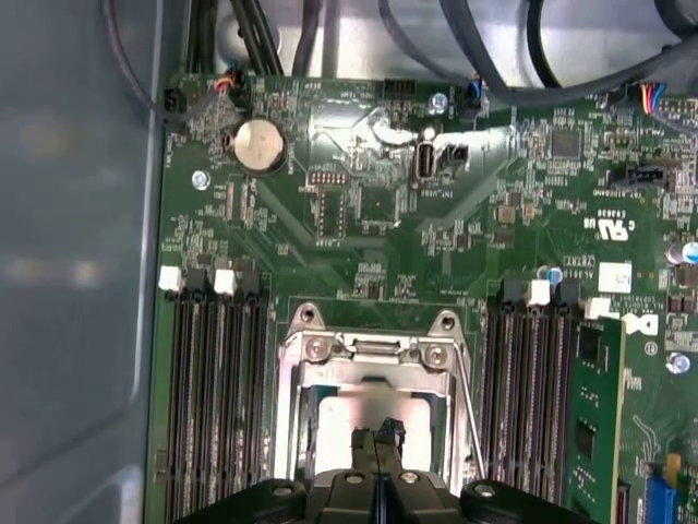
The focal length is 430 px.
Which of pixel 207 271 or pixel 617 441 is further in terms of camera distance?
pixel 207 271

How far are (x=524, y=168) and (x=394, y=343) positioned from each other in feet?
0.29

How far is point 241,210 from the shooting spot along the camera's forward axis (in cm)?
17.7

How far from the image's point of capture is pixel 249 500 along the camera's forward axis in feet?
0.32

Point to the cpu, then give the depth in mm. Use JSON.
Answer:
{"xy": [340, 419], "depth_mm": 166}

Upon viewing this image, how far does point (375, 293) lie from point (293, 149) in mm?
67

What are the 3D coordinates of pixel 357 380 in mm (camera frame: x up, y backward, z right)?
(-44, -168, 4)

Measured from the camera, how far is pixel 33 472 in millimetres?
117

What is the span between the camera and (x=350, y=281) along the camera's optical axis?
0.576ft

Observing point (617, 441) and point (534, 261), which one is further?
point (534, 261)

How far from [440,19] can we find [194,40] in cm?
11.0

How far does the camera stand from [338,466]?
0.17 metres

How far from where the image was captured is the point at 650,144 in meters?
0.17

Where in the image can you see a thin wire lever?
(471, 419)

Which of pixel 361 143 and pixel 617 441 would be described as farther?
pixel 361 143

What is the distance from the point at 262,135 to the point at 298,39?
0.06 metres

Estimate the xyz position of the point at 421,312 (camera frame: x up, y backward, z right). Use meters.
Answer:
(-0.018, -0.175, 0.030)

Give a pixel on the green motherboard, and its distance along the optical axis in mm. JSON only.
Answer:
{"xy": [360, 218], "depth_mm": 176}

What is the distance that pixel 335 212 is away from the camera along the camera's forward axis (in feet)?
0.58

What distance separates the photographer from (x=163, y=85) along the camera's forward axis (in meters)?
0.17
